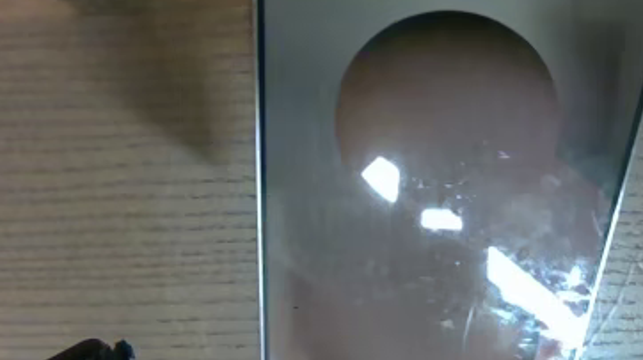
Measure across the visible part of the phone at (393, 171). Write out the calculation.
Physical span ≈ 7.6 cm
Edges: (260, 171), (626, 171)
Span in the image = 626 - 260 = 366 px
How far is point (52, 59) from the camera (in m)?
0.12
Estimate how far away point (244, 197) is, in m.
0.14
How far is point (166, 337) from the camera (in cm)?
15.2
